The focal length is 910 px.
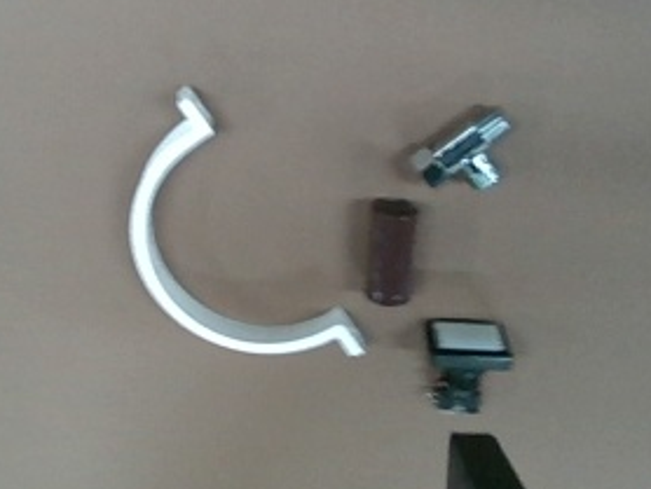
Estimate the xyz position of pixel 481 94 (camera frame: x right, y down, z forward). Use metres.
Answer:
(0.092, -0.090, 0.546)

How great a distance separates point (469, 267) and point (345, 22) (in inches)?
6.99

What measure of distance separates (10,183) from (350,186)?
0.21m

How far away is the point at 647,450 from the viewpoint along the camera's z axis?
0.65 metres

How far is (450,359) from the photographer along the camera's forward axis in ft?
1.91

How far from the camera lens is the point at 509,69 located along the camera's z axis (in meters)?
0.54

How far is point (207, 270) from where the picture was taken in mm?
587

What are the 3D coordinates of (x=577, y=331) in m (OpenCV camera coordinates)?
(0.161, 0.054, 0.615)

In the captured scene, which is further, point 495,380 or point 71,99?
point 495,380

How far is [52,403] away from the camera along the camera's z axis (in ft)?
2.05

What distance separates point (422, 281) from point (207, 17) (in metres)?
0.22

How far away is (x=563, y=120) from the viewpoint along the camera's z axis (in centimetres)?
55.4

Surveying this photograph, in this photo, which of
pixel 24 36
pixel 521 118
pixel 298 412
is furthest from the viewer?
pixel 298 412

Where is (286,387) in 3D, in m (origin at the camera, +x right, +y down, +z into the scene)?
(-0.027, 0.094, 0.624)

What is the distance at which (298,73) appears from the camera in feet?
1.75

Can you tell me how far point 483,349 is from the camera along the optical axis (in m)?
0.58

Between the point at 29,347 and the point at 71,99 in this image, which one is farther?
the point at 29,347

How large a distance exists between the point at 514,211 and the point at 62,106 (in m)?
0.29

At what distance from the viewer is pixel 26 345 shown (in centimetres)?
60.5

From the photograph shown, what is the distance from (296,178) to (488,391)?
0.650ft

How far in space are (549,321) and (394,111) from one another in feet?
0.58

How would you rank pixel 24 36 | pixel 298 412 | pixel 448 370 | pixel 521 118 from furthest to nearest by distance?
pixel 298 412, pixel 448 370, pixel 521 118, pixel 24 36

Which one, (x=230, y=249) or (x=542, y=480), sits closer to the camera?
(x=230, y=249)
